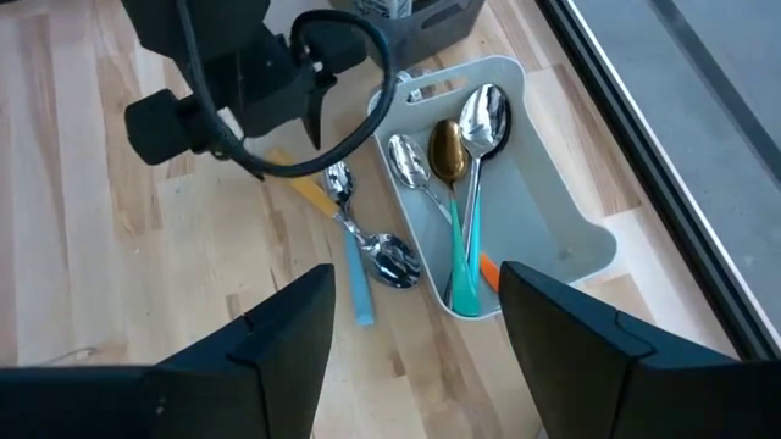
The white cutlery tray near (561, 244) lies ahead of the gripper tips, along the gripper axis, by 22.3 cm.
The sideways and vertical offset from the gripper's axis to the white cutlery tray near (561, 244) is 14.1 cm right and 8.9 cm down.
